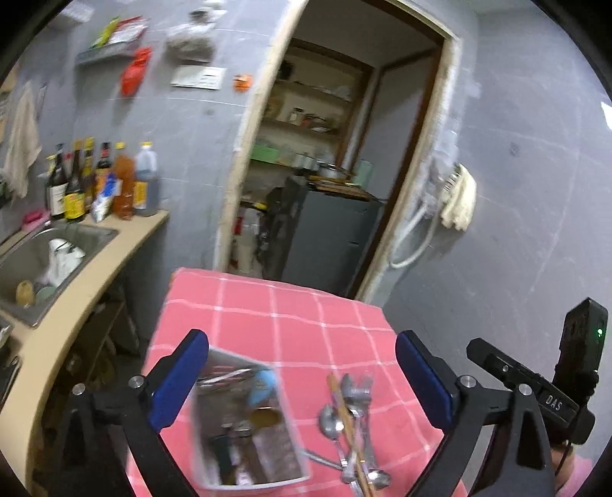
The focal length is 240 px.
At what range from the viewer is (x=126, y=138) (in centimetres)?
56.6

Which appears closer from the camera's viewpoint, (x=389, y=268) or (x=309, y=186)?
(x=389, y=268)

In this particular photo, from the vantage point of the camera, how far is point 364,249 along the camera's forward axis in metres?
1.434

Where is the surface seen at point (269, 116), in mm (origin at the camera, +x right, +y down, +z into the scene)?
(-282, -1267, 1689)

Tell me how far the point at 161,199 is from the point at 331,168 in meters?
1.127

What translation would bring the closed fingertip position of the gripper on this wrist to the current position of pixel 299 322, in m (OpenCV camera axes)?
(-0.006, 0.073, 0.313)

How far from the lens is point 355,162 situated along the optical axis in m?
1.778

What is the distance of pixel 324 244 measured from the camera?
4.426 ft

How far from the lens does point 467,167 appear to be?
0.712 meters

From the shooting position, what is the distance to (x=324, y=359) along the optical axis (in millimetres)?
392

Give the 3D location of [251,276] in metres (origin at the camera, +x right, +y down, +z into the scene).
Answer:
(-0.408, 0.077, 1.874)

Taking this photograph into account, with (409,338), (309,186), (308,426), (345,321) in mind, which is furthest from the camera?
(309,186)

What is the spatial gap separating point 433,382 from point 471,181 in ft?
2.984

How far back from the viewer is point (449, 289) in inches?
30.42

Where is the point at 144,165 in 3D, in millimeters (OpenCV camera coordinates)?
(-504, -321, 575)

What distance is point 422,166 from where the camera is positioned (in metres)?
0.839

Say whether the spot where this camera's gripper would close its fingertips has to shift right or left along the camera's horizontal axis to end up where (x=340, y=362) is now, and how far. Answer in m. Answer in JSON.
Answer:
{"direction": "right", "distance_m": 0.068}

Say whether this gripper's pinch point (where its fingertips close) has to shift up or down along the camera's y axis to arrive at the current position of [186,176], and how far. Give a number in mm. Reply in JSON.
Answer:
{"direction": "up", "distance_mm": 347}

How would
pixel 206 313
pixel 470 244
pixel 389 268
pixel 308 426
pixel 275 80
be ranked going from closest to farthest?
1. pixel 308 426
2. pixel 206 313
3. pixel 470 244
4. pixel 389 268
5. pixel 275 80

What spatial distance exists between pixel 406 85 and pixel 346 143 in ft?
2.542

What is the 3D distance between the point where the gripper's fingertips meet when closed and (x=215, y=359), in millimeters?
93

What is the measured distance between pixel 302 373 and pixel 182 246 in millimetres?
703

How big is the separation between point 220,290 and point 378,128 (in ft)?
5.437

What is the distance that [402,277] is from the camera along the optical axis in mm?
1050

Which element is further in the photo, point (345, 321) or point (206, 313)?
point (345, 321)

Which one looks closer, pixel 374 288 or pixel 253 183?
pixel 374 288

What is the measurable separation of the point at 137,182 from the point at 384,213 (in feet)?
3.339
